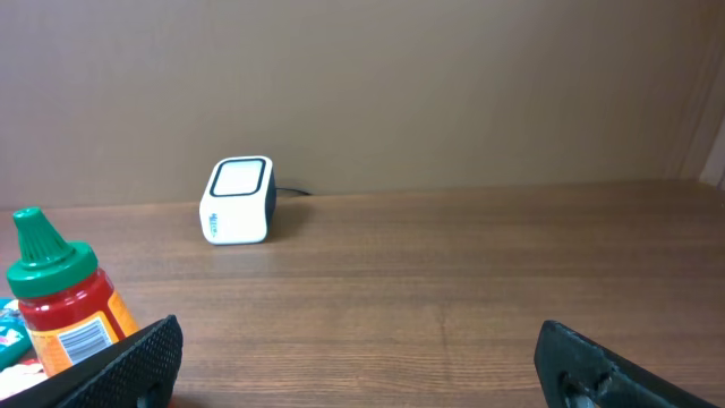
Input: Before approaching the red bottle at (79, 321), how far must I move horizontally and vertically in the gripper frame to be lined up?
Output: left by 16.0 centimetres and down by 7.7 centimetres
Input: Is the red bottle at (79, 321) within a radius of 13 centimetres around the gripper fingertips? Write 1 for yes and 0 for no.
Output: 0
